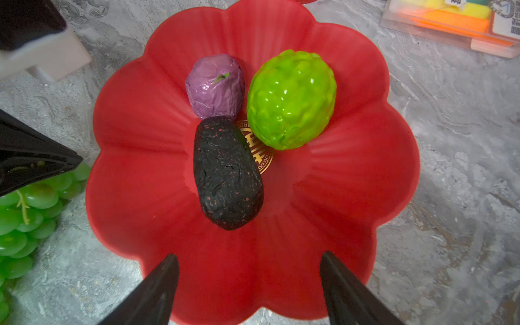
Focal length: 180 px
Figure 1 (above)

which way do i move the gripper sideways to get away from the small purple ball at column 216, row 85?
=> right
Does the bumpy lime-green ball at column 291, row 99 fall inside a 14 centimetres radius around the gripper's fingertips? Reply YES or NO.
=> YES.
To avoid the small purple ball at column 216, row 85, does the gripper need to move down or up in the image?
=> down
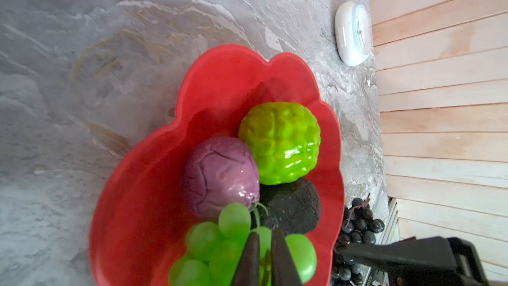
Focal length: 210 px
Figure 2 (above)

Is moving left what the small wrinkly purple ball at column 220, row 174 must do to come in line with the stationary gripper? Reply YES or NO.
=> NO.
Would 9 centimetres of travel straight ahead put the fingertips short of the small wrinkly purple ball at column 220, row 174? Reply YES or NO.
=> NO.
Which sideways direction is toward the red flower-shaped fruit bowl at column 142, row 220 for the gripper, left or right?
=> left
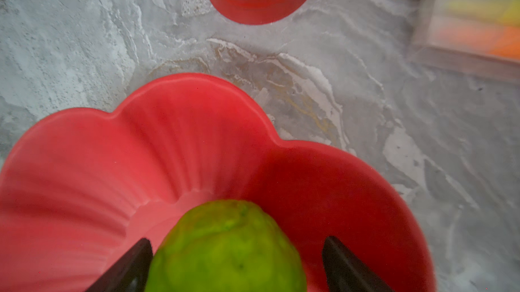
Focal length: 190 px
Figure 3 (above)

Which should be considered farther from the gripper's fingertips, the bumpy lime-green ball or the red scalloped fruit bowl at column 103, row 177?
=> red scalloped fruit bowl
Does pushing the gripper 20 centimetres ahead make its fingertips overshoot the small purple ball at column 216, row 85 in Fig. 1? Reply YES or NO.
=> YES.
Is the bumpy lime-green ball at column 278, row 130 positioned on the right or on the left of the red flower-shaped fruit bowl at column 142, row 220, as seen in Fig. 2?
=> right
